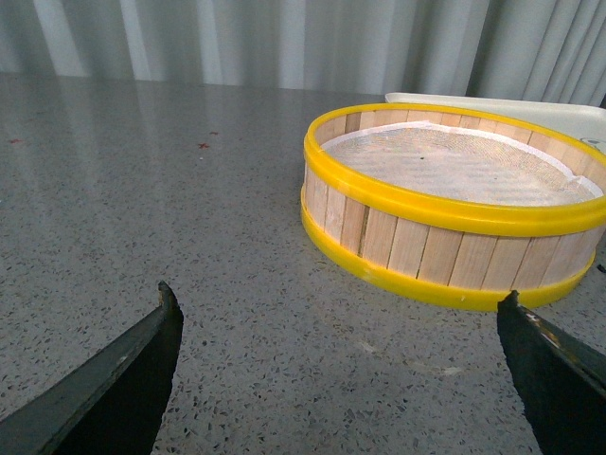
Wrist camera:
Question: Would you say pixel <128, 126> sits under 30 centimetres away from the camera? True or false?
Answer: False

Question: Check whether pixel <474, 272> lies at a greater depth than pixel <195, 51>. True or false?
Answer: False

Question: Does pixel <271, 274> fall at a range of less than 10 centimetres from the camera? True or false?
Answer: False

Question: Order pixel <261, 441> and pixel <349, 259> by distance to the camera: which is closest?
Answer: Pixel <261, 441>

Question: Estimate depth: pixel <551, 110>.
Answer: 66.3 centimetres

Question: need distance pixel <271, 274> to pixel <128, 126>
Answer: 37.0 centimetres

